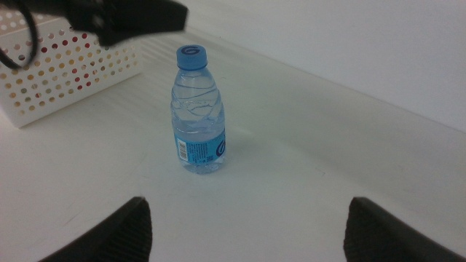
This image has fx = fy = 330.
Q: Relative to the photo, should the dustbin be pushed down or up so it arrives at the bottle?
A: down
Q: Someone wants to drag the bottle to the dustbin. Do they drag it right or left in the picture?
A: left
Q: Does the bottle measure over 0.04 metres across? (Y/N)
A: Y
